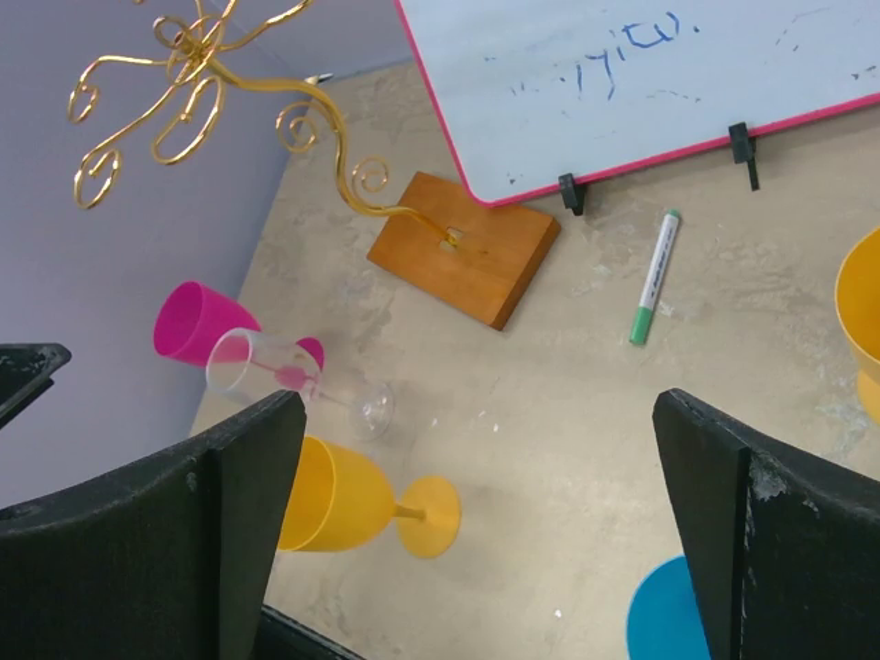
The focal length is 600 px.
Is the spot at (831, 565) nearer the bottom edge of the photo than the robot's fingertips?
yes
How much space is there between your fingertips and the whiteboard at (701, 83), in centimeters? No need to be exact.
43
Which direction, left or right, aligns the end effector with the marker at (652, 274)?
right
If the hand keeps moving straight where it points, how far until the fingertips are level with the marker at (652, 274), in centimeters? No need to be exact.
28
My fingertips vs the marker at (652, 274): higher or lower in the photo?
lower
